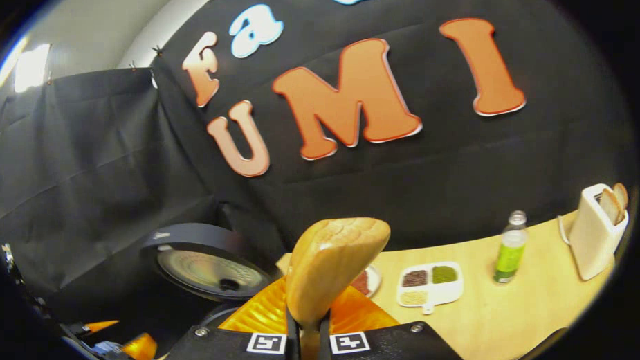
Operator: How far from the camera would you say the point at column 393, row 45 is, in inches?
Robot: 17.6 inches
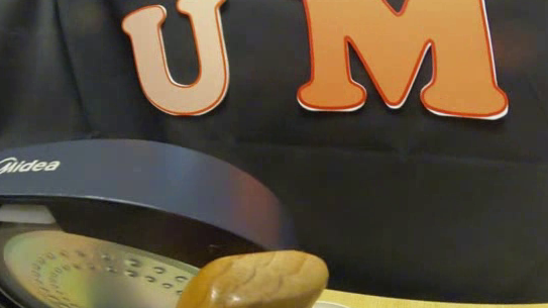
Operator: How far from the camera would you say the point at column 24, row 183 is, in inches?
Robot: 3.2 inches
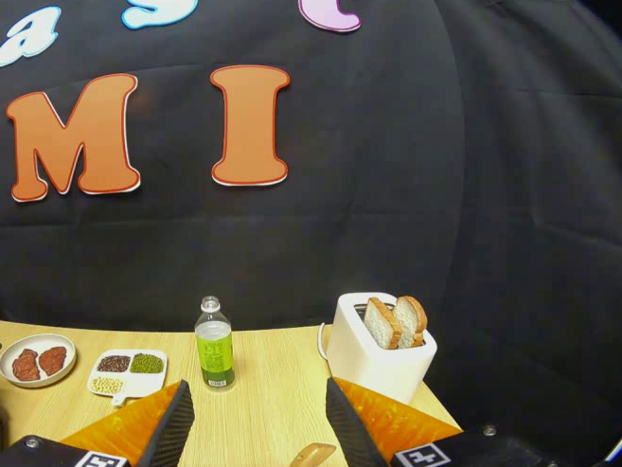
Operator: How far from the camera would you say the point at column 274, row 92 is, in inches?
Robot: 23.2 inches
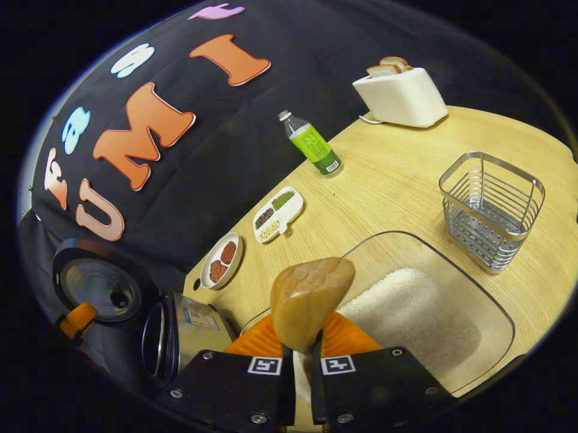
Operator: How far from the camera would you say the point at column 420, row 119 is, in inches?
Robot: 11.3 inches
